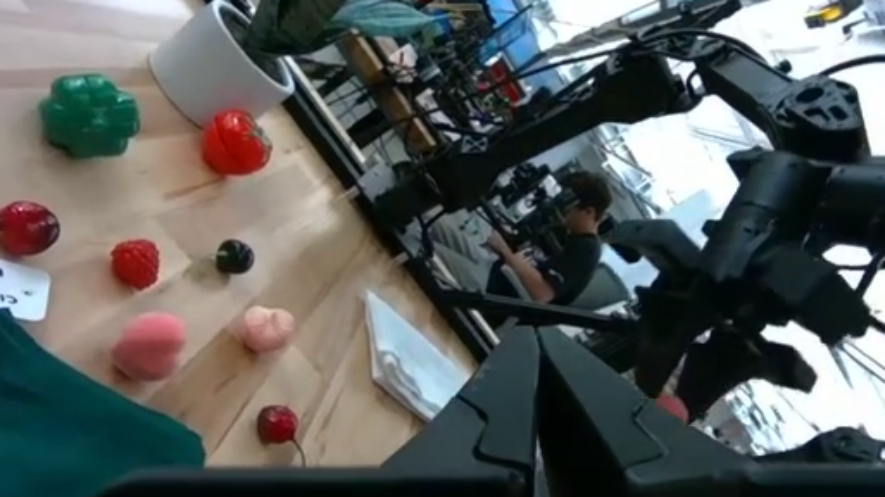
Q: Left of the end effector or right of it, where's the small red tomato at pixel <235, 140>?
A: left
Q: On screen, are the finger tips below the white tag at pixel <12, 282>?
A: yes
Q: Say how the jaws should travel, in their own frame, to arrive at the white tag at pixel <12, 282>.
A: 22.4cm to the left, then 3.8cm down, then 13.0cm forward
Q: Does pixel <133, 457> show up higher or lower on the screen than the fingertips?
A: lower
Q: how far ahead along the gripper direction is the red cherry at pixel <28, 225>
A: about 14.6cm
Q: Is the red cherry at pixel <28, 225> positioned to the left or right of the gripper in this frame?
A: left
